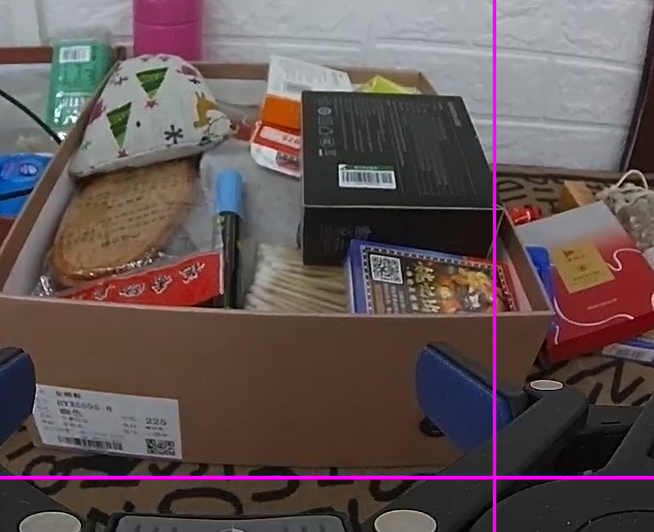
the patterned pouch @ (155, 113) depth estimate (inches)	14.4
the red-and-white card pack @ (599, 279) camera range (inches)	16.1
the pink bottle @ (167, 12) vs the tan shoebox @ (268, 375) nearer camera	tan shoebox
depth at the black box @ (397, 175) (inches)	11.8
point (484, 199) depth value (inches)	11.6
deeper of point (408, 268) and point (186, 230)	point (186, 230)
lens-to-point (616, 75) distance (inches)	23.4
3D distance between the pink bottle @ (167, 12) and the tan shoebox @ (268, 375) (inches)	13.6
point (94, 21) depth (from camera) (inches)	20.5
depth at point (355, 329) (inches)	10.0
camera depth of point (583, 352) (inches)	15.3
